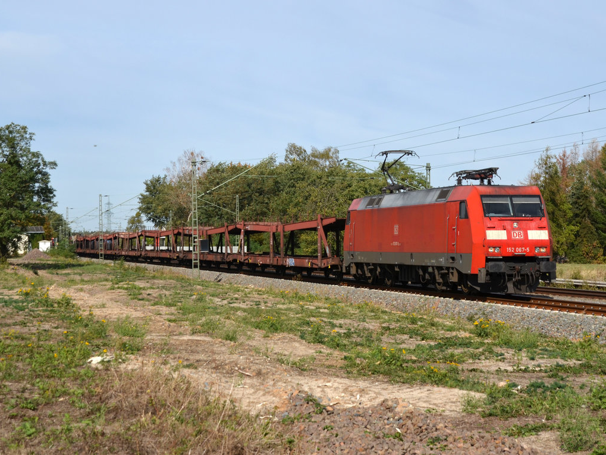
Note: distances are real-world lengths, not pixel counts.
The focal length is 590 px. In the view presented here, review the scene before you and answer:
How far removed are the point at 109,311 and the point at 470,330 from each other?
10978mm

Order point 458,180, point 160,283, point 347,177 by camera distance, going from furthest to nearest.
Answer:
1. point 347,177
2. point 160,283
3. point 458,180

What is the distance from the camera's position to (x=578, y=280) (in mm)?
29263

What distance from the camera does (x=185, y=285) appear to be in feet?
96.3

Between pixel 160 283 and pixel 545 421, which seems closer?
pixel 545 421

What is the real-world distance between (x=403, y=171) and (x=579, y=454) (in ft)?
245

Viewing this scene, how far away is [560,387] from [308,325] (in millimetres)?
7860

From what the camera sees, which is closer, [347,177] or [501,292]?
[501,292]

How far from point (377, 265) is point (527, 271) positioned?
8123 millimetres

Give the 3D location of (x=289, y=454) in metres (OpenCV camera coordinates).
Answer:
(-0.17, 2.72, 7.04)

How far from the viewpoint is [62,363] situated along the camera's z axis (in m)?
10.5

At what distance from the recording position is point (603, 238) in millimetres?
59110

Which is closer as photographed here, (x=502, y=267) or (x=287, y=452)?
(x=287, y=452)

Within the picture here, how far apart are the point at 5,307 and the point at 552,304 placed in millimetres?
17544

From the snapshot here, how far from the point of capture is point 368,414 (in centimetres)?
827

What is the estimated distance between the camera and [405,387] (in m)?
10.1

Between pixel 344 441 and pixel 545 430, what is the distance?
266 centimetres

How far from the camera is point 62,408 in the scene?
8079 millimetres

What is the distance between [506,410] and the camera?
28.0ft

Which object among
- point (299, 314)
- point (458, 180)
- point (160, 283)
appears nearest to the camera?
point (299, 314)

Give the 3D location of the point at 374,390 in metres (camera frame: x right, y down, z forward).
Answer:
(1.18, 2.70, 9.73)

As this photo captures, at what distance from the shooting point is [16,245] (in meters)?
43.8

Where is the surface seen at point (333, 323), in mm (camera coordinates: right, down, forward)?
(880, 2723, 16723)
